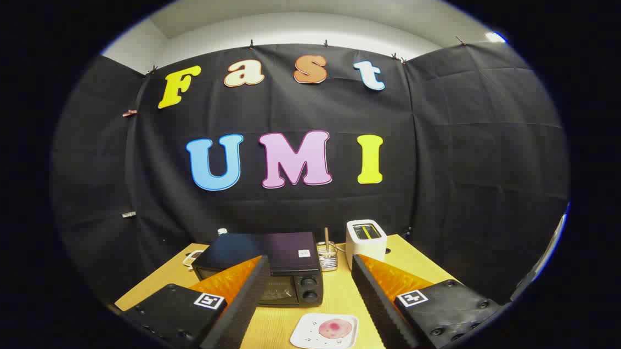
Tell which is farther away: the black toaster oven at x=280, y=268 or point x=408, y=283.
the black toaster oven at x=280, y=268
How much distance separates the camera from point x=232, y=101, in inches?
33.4 in
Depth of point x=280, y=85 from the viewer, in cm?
88.2 cm
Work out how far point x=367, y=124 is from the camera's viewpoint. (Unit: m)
0.961 m
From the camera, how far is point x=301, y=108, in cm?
90.4 cm
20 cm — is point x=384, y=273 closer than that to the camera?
yep
